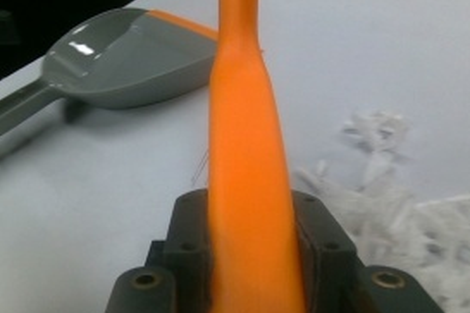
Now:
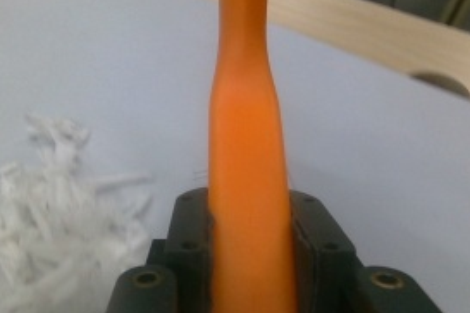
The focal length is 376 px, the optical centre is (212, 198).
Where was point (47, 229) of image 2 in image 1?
[396, 216]
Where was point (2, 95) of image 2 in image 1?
[301, 86]
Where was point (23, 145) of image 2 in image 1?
[338, 131]
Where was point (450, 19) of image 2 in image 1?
out of view
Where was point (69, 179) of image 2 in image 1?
[407, 165]
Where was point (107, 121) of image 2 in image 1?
[434, 107]
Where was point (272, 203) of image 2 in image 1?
moved
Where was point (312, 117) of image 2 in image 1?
out of view
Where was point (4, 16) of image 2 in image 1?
[281, 19]
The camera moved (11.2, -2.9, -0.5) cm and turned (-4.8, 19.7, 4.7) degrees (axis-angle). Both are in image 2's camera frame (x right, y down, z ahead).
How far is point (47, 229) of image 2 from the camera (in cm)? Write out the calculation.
Match in image 1: (396, 216)
Lens distortion: small
Without the rotation = (396, 216) rotated by (4.8, -19.7, -4.7) degrees = (254, 175)
Disparity in x = 254 - 47 = 207 px
Pixels from centre = 254 - 212 = 42 px
Depth = (focal length * move right - pixels from centre * move ahead) / disparity = (376 * 11.2 - 42 * (-0.5)) / 207 = (4211.2 - (-21)) / 207 = 4232.2 / 207 = 20.4 cm
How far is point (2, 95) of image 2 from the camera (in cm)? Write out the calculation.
Match in image 1: (301, 86)
Lens distortion: small
Without the rotation = (301, 86) rotated by (4.8, -19.7, -4.7) degrees = (160, 51)
Disparity in x = 160 - 2 = 158 px
Pixels from centre = 160 - 212 = -52 px
Depth = (focal length * move right - pixels from centre * move ahead) / disparity = (376 * 11.2 - (-52) * (-0.5)) / 158 = (4211.2 - 26) / 158 = 4185.2 / 158 = 26.5 cm
